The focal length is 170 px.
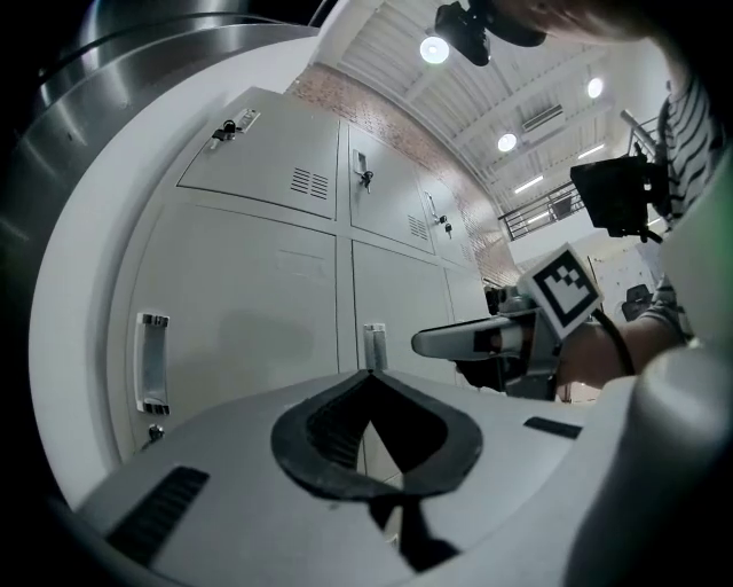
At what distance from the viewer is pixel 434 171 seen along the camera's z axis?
2.015m

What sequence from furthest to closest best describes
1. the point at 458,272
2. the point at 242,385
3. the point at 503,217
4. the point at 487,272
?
the point at 503,217, the point at 487,272, the point at 458,272, the point at 242,385

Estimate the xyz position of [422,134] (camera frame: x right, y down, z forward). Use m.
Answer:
(1.032, -2.983, 2.551)

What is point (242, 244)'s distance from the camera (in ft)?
0.617

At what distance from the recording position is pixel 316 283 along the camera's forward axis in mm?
235

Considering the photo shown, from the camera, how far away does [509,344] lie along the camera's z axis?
0.398 ft

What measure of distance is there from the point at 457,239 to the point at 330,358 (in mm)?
598

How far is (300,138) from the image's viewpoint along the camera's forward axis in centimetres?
29.1

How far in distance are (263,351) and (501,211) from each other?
7123 millimetres

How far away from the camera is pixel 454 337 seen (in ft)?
0.478

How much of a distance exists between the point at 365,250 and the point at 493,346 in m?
0.243

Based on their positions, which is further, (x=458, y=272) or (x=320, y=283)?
(x=458, y=272)

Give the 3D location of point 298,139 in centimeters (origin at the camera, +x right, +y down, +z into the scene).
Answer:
(-15.0, -32.7, 28.7)

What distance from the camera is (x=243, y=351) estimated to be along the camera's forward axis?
16.1 cm

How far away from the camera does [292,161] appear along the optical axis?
0.264m

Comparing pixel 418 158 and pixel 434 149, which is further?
pixel 434 149

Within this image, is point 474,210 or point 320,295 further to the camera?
point 474,210

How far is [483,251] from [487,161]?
14.211 feet

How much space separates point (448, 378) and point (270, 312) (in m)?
0.374

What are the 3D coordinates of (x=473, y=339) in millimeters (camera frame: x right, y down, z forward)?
(93, 43, 136)

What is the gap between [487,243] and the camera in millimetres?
2508

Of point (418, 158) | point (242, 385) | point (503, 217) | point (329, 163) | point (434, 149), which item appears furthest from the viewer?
point (503, 217)

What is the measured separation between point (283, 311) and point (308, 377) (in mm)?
88
